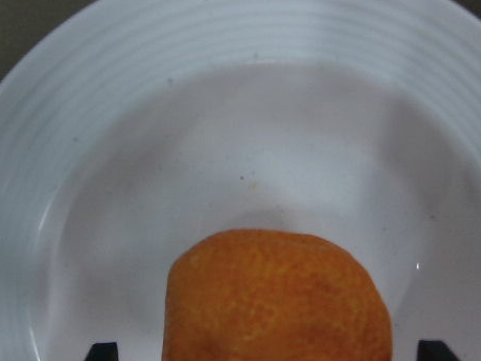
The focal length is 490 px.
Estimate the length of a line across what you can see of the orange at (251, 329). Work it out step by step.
True size: about 6.6 cm
Endpoints: (164, 329), (391, 329)
Size in pixels = 391 - 164 = 227 px
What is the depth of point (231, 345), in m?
0.127
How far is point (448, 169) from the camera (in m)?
0.171
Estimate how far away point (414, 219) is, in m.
0.185
